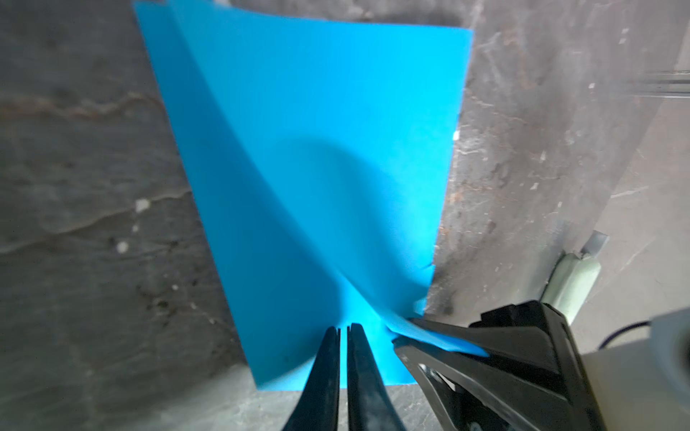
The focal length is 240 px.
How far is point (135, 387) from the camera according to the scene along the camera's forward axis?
6.4cm

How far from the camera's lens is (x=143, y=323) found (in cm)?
6.0

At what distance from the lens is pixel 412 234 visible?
11.4 centimetres

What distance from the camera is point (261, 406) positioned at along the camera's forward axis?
9.5 cm

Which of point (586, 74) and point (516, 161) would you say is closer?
point (516, 161)

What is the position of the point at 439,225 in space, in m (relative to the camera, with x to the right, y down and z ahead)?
(0.051, 0.011, 0.128)

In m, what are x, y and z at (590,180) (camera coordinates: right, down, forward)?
(0.335, -0.029, 0.325)

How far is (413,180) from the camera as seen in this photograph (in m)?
0.101

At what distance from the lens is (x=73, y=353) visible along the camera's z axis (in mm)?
54

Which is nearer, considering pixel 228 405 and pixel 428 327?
pixel 228 405

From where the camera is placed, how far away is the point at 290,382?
100mm

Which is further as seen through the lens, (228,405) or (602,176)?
(602,176)

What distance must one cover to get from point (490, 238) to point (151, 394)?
199mm

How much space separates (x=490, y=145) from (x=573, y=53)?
0.312ft

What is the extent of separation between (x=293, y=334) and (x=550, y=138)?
217 millimetres

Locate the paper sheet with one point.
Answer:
(317, 149)

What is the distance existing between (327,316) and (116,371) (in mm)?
63

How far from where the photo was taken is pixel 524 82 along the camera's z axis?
0.131 meters
